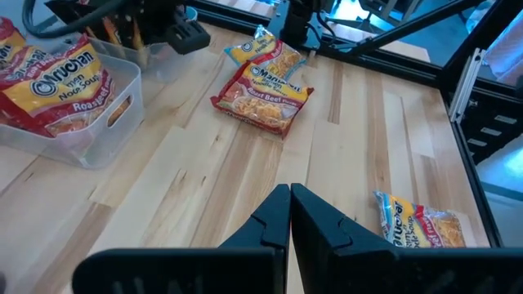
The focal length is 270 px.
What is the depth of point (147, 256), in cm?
3.5
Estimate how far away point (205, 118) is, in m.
0.435
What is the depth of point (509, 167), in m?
1.876
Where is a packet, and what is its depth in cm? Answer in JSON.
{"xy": [418, 227], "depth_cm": 33.6}
